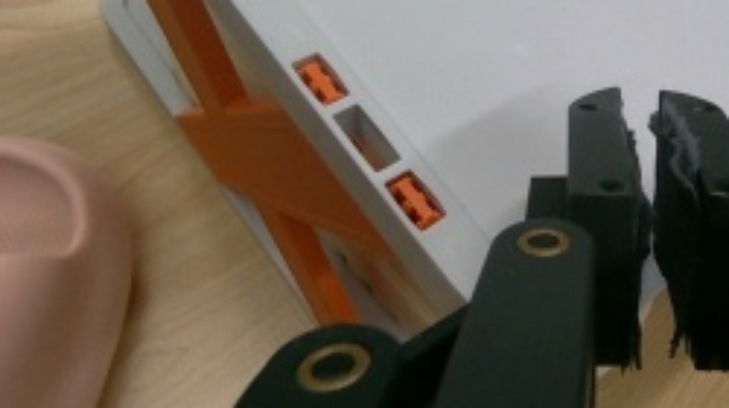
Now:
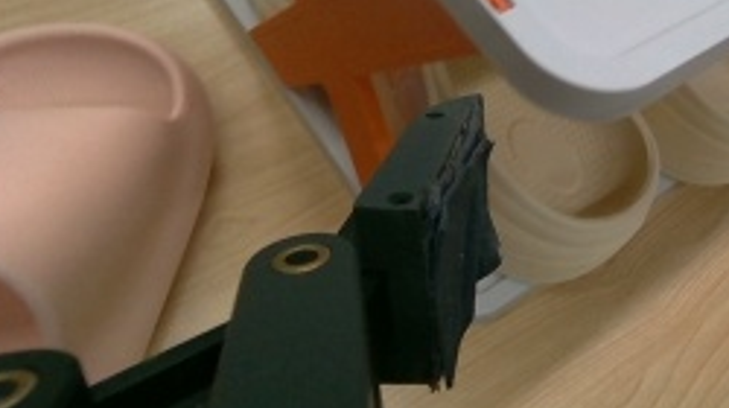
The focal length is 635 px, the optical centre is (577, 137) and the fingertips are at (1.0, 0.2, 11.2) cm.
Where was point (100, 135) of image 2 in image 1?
out of view
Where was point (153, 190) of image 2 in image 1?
[45, 349]
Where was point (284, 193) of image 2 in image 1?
[223, 311]
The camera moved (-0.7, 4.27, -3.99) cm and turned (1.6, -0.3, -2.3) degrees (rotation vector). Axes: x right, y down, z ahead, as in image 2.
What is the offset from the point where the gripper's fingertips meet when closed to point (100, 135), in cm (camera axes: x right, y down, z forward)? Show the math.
Same point in image 1: out of view, so can't triangulate
Depth ≈ 20.8 cm
Right of the camera ≈ -15.8 cm
Down from the camera ≈ -0.1 cm
From the fingertips = (right, down, depth) - fingertips = (-15.8, -0.1, 20.8) - (1.0, 0.2, 11.2) = (-16.8, -0.3, 9.6) cm
Between the fingers? no
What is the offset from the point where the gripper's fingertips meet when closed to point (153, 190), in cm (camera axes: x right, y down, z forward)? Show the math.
Same point in image 1: (45, 349)
Lens distortion: small
With the camera's turn undone = (45, 349) rotated by (-1.6, 0.3, 2.3) degrees = (37, 346)
Shift in y = 346 - 190 = 156 px
Pixels from centre = 346 - 137 = 209 px
Depth = (focal length * move down - pixels from centre * move ahead) / shift = (635 * 4.27 - 209 * (-3.99)) / 156 = (2711.45 - (-833.91)) / 156 = 3545.36 / 156 = 22.7 cm
Right of the camera = (x - centre x) * depth / focal length = (153 - 577) * 22.7 / 635 = -15.2 cm
Down from the camera = (y - centre y) * depth / focal length = (190 - 137) * 22.7 / 635 = 1.9 cm
From the fingertips = (right, down, depth) - fingertips = (-15.2, 1.9, 22.7) - (1.0, 0.2, 11.2) = (-16.2, 1.7, 11.5) cm
Between the fingers? no
